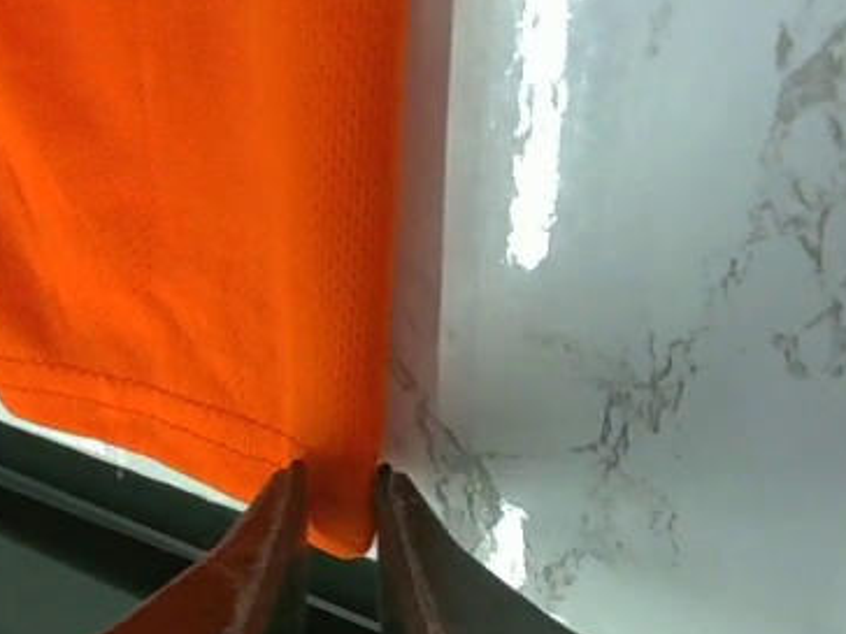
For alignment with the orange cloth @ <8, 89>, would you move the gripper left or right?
Left
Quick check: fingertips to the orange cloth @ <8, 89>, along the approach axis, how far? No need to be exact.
5 cm
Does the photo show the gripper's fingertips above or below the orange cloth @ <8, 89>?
Below
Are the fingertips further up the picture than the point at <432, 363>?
No
